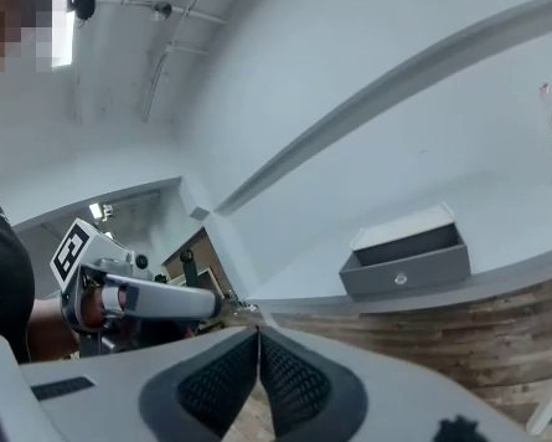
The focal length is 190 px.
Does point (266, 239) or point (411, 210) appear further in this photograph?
point (266, 239)

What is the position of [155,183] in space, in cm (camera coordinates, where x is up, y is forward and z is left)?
(51.5, 214.7, 155.7)

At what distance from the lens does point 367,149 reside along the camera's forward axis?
1.196m

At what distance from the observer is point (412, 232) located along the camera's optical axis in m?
0.339

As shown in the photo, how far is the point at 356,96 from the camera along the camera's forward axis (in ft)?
3.396

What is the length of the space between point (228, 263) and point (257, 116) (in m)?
1.847

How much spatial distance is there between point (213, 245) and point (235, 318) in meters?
1.077

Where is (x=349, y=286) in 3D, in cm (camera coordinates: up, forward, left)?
(-13.1, 35.9, -15.1)

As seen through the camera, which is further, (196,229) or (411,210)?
(196,229)

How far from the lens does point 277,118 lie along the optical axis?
55.45 inches

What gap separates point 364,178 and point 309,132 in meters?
0.517

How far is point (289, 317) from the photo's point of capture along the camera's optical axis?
1.806m

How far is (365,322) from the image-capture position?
1.244 metres

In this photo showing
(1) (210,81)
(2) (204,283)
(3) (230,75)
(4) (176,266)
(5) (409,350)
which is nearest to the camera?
(5) (409,350)

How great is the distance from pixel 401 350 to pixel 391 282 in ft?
3.217

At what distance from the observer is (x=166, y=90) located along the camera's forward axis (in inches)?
74.96

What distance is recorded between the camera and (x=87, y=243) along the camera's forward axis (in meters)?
0.126

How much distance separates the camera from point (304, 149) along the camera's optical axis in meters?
1.499

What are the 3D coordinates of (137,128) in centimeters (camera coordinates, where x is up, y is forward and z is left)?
(131.9, 206.9, 189.0)

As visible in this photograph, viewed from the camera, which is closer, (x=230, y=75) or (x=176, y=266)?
(x=230, y=75)

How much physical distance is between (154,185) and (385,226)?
102.73 inches

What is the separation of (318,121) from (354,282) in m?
1.190

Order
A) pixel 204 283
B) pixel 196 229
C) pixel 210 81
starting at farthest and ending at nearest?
pixel 204 283
pixel 196 229
pixel 210 81
